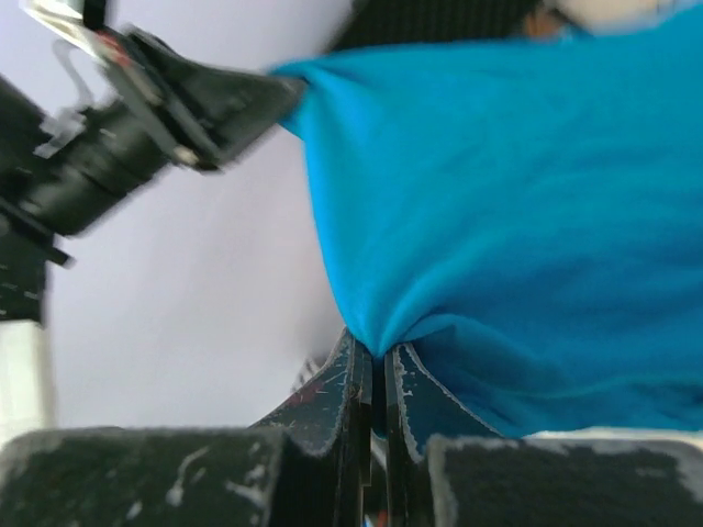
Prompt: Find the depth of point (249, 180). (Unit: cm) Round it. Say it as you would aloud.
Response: seventy-six centimetres

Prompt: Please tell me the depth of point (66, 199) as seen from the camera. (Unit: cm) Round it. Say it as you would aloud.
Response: thirty-three centimetres

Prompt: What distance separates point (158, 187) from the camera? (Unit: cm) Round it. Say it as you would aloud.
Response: seventy-one centimetres

